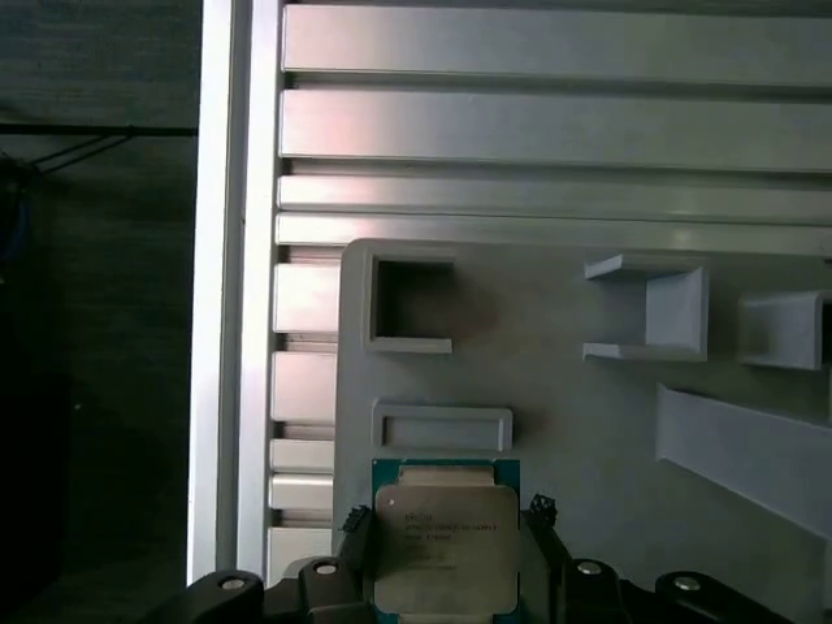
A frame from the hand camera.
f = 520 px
gripper opening for the shallow rectangular block near <443, 427>:
2 cm
the cpu near <446, 547> camera depth:
15 cm
the shallow rectangular block near <443, 427> depth value:
21 cm
